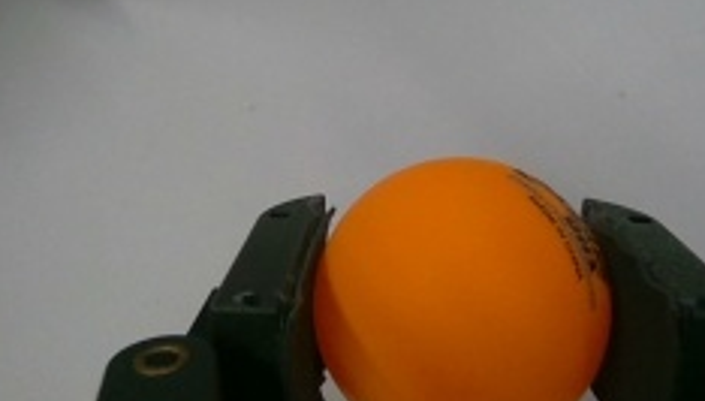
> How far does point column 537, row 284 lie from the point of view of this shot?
0.075 meters.
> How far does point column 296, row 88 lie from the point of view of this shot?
0.196 meters.
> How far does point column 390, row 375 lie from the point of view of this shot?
0.076 meters.
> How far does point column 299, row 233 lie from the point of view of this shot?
0.090 meters.
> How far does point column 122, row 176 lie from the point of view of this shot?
0.187 meters.
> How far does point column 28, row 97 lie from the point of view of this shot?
0.208 meters.
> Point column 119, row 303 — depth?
0.167 meters.
